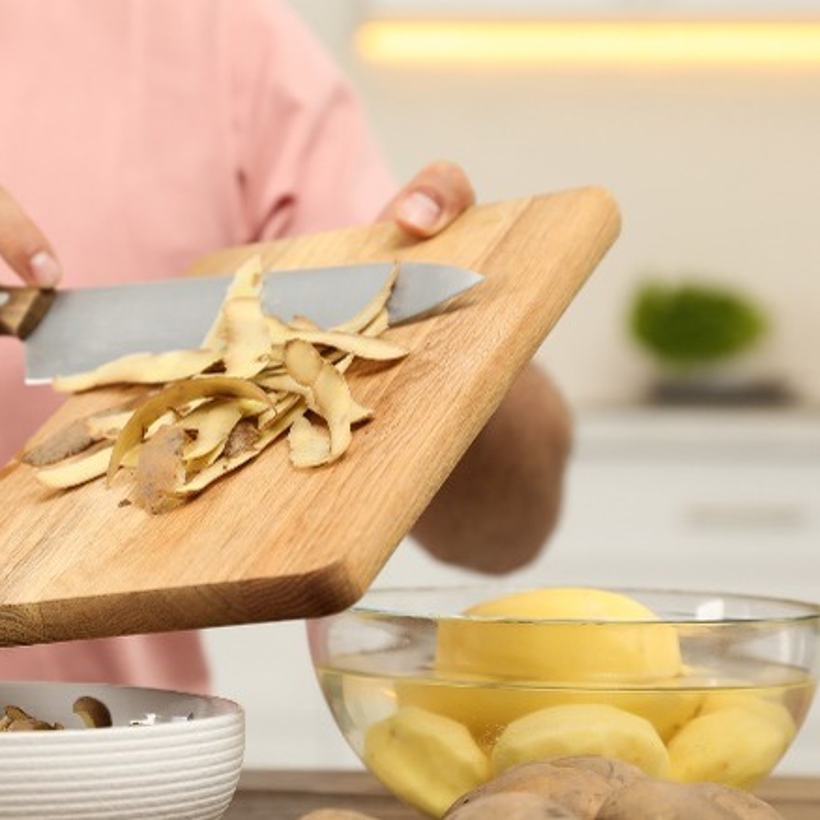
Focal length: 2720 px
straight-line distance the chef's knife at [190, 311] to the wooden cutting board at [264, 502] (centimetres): 22.7
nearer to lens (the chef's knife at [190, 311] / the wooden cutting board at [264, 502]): wooden cutting board
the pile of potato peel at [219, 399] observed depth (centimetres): 114.2
